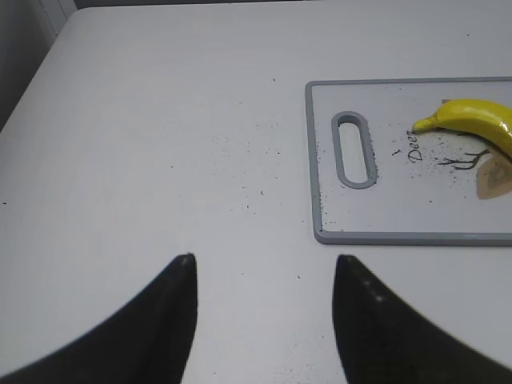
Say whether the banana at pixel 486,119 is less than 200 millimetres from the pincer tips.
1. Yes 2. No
2
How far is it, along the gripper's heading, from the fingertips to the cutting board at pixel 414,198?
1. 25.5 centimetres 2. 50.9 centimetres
1
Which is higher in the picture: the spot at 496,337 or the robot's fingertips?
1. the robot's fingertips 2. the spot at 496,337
1
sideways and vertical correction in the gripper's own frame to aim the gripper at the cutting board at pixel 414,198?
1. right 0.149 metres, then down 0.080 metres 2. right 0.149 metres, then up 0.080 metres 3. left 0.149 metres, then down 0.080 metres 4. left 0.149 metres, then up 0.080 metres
1
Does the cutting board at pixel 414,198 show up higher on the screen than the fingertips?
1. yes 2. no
1
